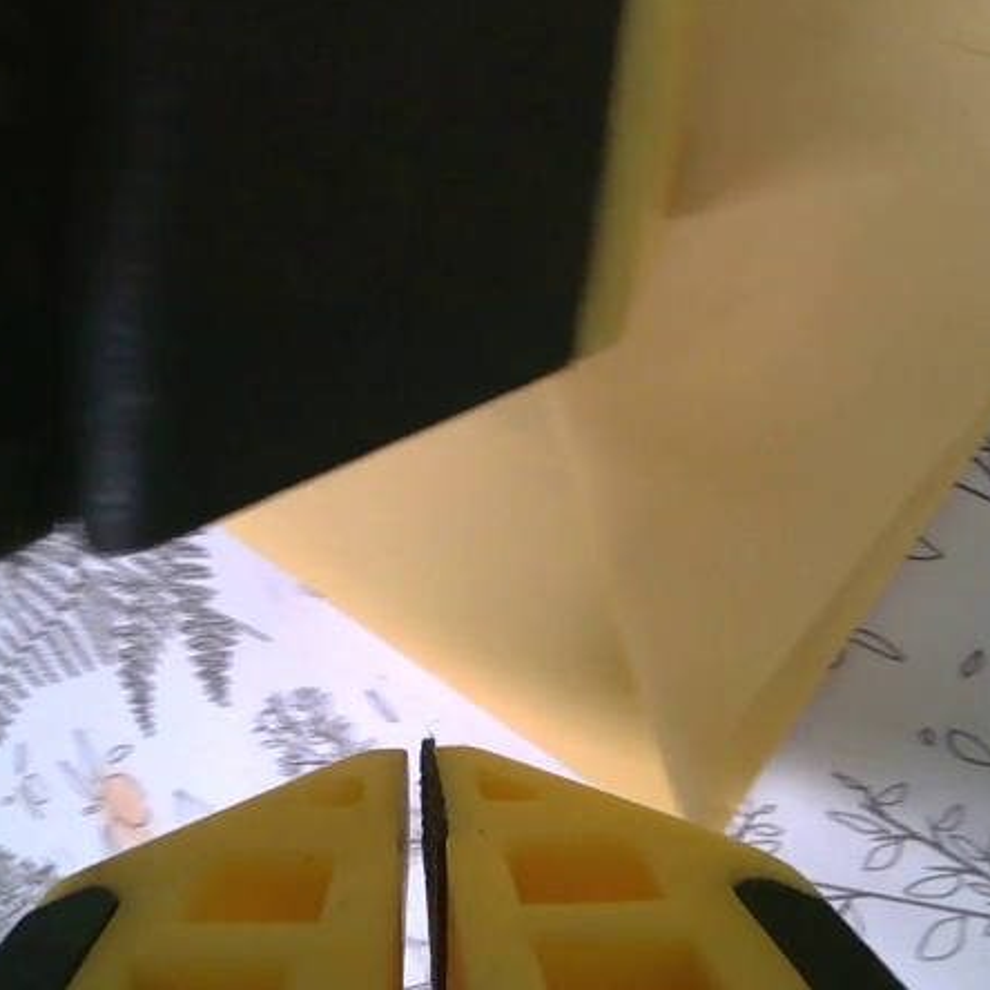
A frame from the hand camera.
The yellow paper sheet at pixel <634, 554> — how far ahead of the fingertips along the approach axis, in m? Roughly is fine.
roughly 0.02 m
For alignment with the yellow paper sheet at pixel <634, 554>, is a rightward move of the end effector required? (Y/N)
Y
